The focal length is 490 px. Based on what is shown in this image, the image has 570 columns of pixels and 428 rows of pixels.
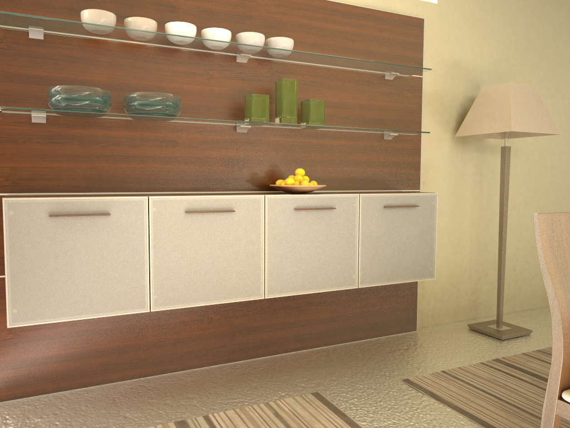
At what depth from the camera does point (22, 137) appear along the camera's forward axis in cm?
243

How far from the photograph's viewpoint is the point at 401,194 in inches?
121

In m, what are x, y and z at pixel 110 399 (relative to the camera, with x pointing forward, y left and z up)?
(2.52, 0.89, -0.94)

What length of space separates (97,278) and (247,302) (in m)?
1.00

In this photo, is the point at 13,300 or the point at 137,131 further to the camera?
the point at 137,131

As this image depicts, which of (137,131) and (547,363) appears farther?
(547,363)

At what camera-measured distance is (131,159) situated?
2.67 meters

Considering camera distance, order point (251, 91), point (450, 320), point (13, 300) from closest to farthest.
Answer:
point (13, 300)
point (251, 91)
point (450, 320)

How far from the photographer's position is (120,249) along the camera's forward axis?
2345 millimetres

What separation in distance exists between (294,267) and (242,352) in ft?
2.27

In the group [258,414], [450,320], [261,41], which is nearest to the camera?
[258,414]

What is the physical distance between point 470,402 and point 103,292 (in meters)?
1.89

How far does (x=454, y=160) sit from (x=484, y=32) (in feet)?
3.38

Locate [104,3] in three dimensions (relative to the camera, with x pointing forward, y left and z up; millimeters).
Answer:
(2558, 936, 1092)

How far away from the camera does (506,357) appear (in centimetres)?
312

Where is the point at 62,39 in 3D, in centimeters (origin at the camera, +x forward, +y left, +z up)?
(248, 112, 88)

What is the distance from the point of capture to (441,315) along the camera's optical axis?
12.5ft

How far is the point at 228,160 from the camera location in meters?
2.92

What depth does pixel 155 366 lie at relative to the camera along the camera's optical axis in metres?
2.81

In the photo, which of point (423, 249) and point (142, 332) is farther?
point (423, 249)

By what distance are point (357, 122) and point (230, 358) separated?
1.72 metres

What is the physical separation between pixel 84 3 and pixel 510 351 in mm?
3266

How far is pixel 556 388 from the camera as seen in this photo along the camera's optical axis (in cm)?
155
